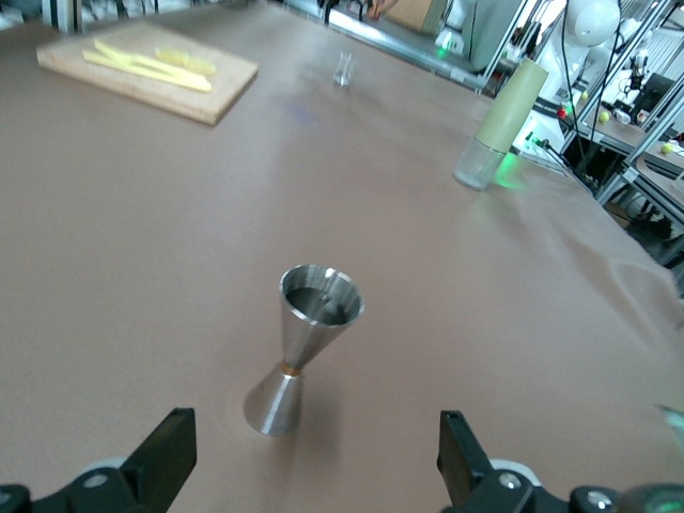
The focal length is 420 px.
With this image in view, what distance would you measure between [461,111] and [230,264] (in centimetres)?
118.5

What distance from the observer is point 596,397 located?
0.431 m

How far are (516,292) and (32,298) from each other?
515 mm

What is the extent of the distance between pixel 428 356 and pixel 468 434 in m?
0.265

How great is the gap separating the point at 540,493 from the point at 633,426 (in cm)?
40.7

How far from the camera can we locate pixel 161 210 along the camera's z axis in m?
0.416

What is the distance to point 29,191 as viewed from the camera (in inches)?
14.52

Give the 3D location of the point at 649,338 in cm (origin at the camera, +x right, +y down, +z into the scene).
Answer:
(42.7, 10.9, 57.6)

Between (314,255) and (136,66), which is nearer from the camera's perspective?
(314,255)

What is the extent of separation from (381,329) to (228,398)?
0.161 metres

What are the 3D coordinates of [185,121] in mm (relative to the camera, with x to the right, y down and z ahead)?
(-228, -199, 587)

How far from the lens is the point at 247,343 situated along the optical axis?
12.85 inches

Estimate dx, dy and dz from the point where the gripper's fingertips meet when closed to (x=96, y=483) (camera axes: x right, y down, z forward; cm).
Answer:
(-5.1, -0.7, -6.3)

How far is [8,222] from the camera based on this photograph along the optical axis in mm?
332

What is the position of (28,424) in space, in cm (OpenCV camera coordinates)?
(-17.6, 9.1, 22.8)

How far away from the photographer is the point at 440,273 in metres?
0.515

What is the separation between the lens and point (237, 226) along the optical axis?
0.442m

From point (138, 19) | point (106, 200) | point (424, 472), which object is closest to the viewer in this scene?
point (424, 472)

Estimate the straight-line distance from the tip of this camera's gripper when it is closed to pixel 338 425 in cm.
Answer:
14.5

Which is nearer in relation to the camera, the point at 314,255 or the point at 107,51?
the point at 314,255

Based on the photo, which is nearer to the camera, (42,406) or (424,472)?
(42,406)

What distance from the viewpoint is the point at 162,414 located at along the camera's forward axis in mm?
259

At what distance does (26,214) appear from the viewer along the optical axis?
346 mm

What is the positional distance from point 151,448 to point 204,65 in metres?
0.757

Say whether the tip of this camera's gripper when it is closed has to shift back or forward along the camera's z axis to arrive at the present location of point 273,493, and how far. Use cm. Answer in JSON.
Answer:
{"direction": "forward", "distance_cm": 8.2}

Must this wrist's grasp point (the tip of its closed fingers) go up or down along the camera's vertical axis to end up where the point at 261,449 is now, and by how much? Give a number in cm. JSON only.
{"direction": "down", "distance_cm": 5.9}

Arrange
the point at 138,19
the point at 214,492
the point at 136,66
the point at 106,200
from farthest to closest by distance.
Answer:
1. the point at 138,19
2. the point at 136,66
3. the point at 106,200
4. the point at 214,492
